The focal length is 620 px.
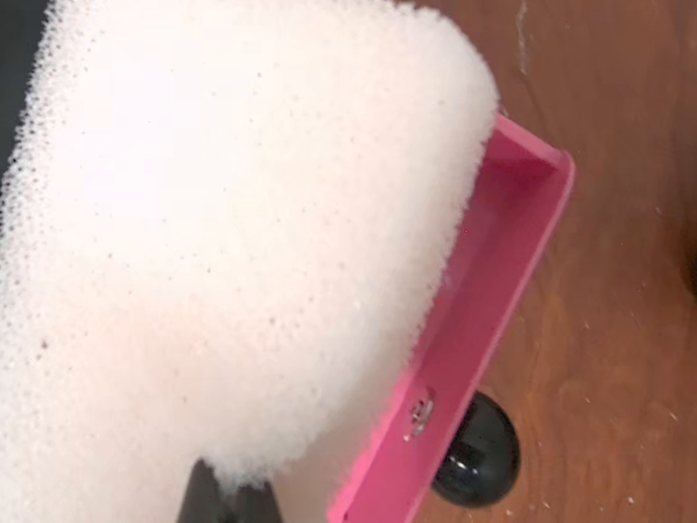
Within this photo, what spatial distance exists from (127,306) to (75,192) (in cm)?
2.0

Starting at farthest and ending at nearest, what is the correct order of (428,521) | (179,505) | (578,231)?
(578,231), (428,521), (179,505)

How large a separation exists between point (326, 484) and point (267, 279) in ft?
0.10

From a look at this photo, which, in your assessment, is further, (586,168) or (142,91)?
(586,168)

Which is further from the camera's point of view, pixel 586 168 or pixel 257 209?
pixel 586 168

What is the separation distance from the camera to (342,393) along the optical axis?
96mm

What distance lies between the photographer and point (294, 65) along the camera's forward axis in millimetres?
94

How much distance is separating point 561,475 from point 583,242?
10.8 centimetres

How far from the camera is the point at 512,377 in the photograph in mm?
349

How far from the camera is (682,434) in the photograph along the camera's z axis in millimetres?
354

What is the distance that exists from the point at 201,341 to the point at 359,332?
2.3cm

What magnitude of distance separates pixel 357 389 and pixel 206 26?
57 mm

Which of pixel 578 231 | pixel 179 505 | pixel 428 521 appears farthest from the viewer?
pixel 578 231

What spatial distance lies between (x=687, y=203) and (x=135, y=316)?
351 mm

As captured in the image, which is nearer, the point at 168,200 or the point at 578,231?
the point at 168,200

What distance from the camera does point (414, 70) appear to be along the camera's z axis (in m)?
0.10

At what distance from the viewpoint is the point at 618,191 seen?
1.218ft

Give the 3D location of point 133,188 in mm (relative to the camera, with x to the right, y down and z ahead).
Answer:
(-35, -11, 96)

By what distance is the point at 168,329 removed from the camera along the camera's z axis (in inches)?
3.72

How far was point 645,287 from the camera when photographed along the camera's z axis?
363 mm

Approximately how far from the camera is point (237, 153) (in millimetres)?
95

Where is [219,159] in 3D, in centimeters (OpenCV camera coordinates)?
(-2.1, -1.5, 9.5)

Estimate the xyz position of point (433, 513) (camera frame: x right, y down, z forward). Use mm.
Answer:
(36, 108, 335)
